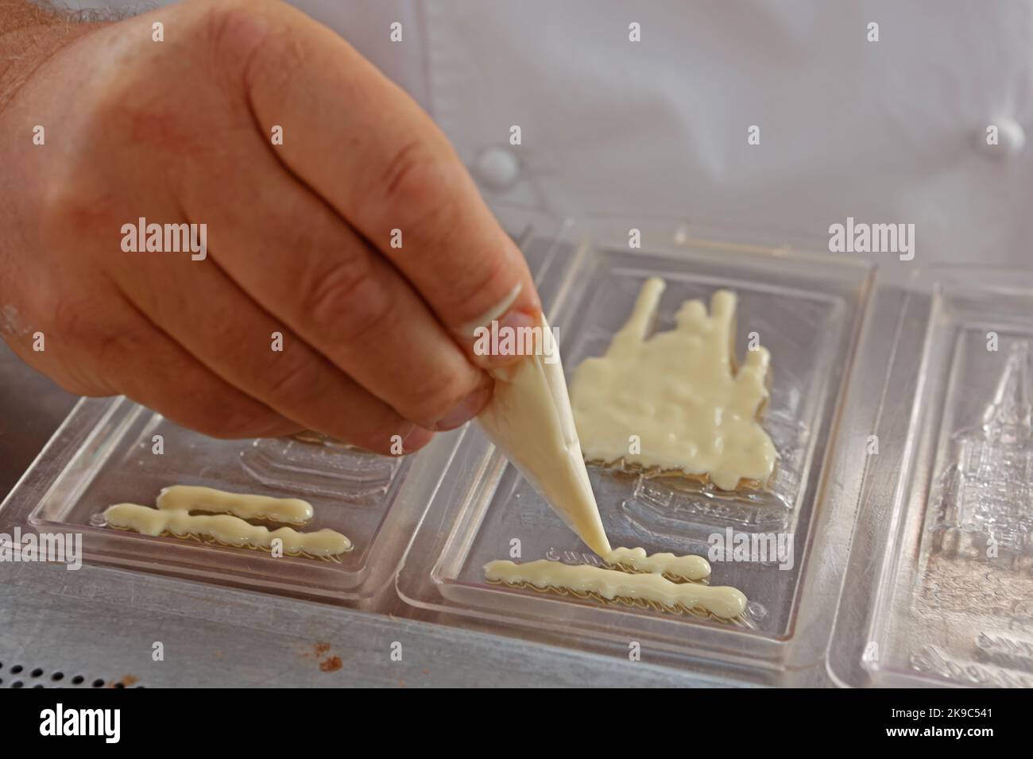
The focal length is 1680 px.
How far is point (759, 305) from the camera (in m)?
0.468
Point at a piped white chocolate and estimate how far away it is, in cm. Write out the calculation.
Location: (620, 586)
Endpoints: (485, 565), (744, 604)
Span in pixels = √((744 - 485)² + (604 - 565)²) = 262 px
Actual span ≈ 5.9 cm
Depth = focal length · actual span / span in pixels = 1680 · 5.9 / 262 = 37.8 cm
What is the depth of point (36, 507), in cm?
40.4
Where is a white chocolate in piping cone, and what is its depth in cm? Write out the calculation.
Location: (543, 439)
Endpoints: (515, 364), (599, 555)
Span in pixels = √((599 - 515)² + (555 - 364)²) = 209 px
Actual span ≈ 4.5 cm
Depth = focal length · actual span / span in pixels = 1680 · 4.5 / 209 = 36.2 cm
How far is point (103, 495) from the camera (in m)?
0.411
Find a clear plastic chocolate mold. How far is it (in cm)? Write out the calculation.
Location: (649, 501)
Endpoints: (508, 621), (856, 261)
Span in pixels = √((856 - 508)² + (621 - 261)²) = 501 px
Actual span ≈ 12.0 cm
Depth = focal length · actual span / span in pixels = 1680 · 12.0 / 501 = 40.2 cm
